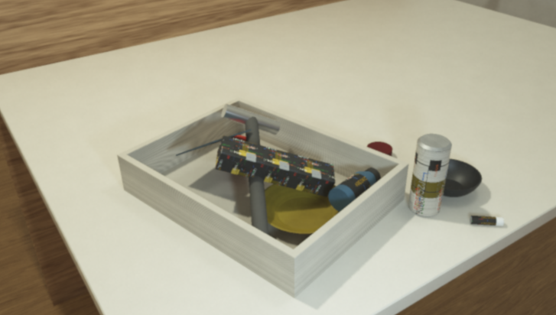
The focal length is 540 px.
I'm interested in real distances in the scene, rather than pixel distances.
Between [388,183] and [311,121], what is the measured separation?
1.193 ft

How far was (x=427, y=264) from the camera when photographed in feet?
2.616

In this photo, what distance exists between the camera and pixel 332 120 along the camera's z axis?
3.892 feet

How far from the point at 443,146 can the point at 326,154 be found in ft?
0.783

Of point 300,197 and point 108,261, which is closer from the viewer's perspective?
point 108,261

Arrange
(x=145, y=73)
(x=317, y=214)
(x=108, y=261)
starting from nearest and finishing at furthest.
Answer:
(x=108, y=261) < (x=317, y=214) < (x=145, y=73)

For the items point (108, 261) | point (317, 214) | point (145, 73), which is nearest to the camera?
point (108, 261)

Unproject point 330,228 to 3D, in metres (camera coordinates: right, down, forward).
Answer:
(0.074, 0.100, 0.756)

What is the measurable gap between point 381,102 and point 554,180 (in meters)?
0.420

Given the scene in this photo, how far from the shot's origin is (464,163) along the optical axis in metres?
0.972

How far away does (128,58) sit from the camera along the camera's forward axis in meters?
1.518

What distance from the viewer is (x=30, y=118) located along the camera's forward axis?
121.3 centimetres

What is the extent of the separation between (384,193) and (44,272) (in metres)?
1.354

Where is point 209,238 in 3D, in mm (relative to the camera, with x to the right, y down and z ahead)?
(-107, 127, 835)

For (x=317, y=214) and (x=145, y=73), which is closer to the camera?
(x=317, y=214)

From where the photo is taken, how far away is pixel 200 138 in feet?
3.476

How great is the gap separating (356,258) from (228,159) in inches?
9.88

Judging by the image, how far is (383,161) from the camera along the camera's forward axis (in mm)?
916

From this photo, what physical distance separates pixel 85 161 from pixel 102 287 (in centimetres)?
36.2

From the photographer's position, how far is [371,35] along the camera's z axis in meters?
1.657

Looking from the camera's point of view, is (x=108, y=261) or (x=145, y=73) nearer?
(x=108, y=261)

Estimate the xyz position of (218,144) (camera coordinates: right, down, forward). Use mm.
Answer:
(-122, -27, 1098)

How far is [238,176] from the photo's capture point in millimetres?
995
